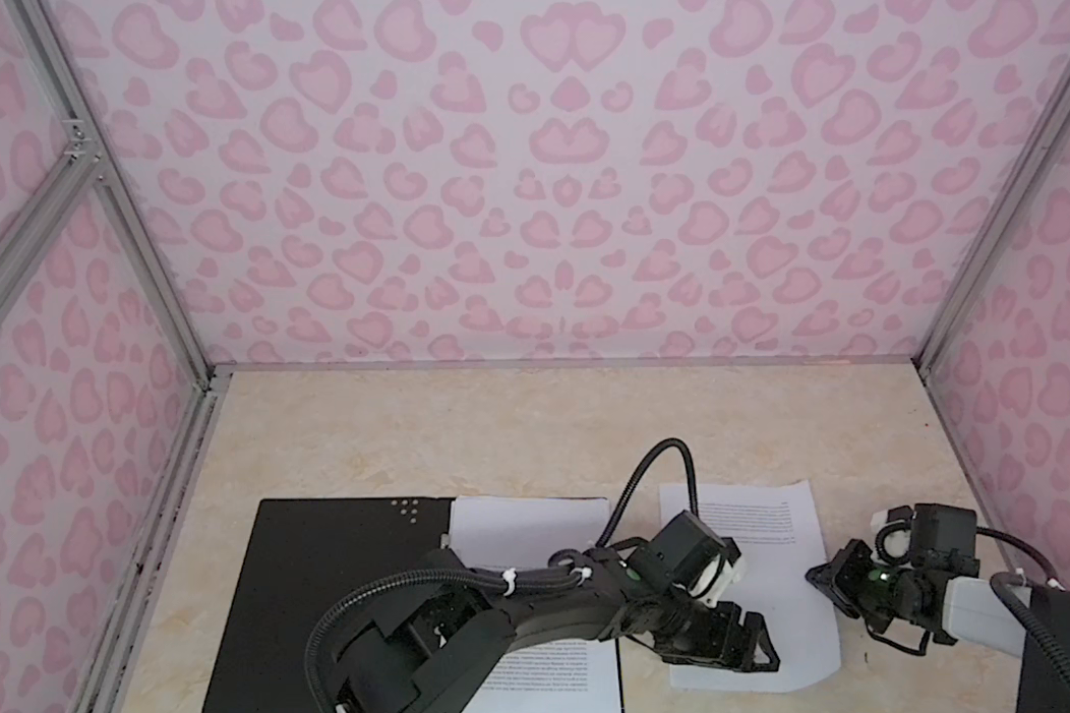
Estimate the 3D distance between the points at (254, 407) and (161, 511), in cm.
20.5
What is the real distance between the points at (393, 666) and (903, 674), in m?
0.67
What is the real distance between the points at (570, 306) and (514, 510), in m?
0.33
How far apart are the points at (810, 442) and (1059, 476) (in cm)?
30.9
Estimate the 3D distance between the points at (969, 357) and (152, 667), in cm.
123.4
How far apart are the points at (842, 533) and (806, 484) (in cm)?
8.1
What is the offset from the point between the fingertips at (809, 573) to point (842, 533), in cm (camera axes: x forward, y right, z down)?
5.2, 6.5, -4.4
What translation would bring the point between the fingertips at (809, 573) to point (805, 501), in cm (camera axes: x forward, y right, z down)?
7.4, 2.2, -8.4
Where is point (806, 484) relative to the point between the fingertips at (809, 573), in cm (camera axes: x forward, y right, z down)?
8.9, 2.9, -10.7
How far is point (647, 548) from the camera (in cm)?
77.2
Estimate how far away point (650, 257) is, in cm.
111.8
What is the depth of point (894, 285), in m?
1.16
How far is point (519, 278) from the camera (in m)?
1.15
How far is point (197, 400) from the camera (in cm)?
125.8
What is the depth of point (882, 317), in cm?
120.8
